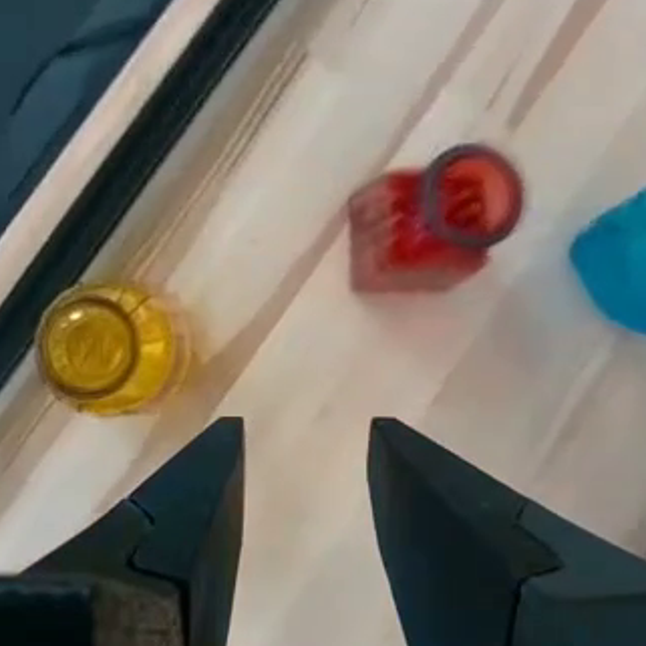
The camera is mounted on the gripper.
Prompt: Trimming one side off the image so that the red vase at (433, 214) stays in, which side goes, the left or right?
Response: Left

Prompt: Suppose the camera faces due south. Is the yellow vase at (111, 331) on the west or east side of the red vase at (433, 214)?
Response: East

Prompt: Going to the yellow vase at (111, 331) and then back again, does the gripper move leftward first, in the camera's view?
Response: Yes

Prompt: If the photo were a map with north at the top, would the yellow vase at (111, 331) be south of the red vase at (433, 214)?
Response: Yes

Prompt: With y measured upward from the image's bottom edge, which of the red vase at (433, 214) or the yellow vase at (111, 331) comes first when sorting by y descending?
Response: The red vase

